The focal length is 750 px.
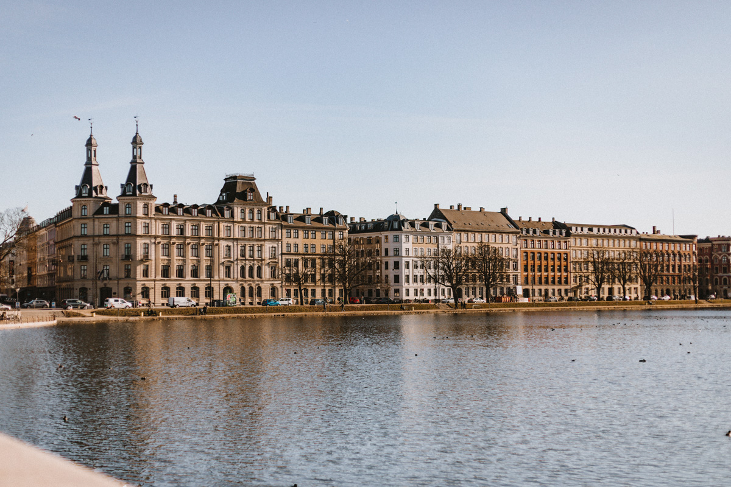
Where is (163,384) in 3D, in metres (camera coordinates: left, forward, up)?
(10.85, 40.56, -7.58)

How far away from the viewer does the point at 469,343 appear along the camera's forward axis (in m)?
67.5

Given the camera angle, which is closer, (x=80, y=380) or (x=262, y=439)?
(x=262, y=439)

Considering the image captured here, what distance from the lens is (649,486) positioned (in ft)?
69.3

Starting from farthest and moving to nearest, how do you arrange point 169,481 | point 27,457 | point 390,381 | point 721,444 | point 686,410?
point 390,381 → point 686,410 → point 721,444 → point 169,481 → point 27,457

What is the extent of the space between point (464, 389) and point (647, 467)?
16.2 meters

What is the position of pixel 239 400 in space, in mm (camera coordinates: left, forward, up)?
(5867, 35031, -7310)

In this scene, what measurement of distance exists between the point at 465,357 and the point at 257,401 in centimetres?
2366

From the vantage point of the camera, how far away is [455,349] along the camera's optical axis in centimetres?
6144

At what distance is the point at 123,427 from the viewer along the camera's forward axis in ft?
95.6

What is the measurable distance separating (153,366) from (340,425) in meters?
23.0

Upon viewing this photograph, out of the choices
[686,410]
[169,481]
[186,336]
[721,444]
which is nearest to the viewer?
[169,481]

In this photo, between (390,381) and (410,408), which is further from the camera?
(390,381)

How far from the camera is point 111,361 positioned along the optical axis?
51.2 m

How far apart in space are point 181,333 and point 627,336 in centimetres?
4570

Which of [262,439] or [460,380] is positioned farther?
[460,380]

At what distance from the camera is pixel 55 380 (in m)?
41.7

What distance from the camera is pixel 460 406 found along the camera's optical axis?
111 feet

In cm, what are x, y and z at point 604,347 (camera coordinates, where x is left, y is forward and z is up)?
(-1992, 6288, -870)

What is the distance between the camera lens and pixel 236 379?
42312 millimetres

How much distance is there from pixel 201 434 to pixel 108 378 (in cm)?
1726

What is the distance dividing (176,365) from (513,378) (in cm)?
2154

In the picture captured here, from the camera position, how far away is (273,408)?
3306cm
